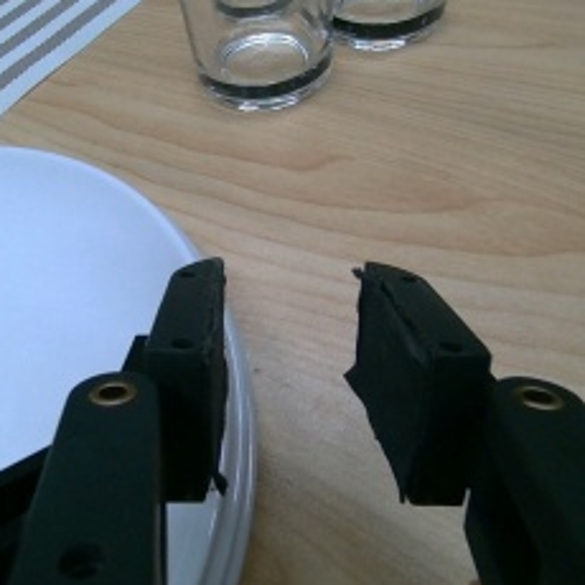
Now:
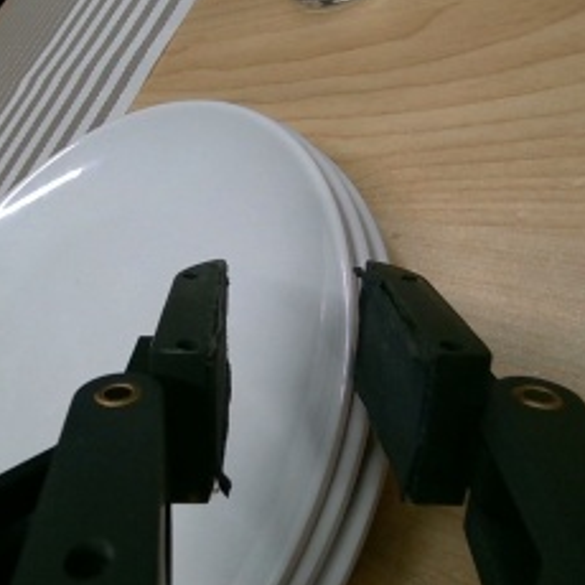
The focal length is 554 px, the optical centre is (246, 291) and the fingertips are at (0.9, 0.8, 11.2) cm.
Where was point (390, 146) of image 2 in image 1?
[266, 274]
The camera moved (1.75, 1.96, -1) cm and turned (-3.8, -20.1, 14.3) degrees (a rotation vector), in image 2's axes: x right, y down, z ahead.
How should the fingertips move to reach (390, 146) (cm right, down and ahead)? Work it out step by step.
Match in image 1: (266, 274)
Lens distortion: small
Corrected for the turn = (266, 274) rotated by (3.8, 20.1, -14.3) degrees = (460, 204)
Parallax in x = 460 - 390 = 70 px
Pixels from centre = 460 - 246 = 214 px
Depth = (focal length * move right - pixels from centre * move ahead) / parallax = (554 * 1.75 - 214 * (-1)) / 70 = (969.5 - (-214)) / 70 = 1183.5 / 70 = 16.9 cm
Right of the camera = (x - centre x) * depth / focal length = (390 - 246) * 16.9 / 554 = 4.4 cm
Down from the camera = (y - centre y) * depth / focal length = (146 - 291) * 16.9 / 554 = -4.4 cm
Offset = (right, down, depth) - fingertips = (4.4, -4.4, 16.9) - (0.9, 0.8, 11.2) = (3.5, -5.2, 5.7) cm
Between the fingers? no
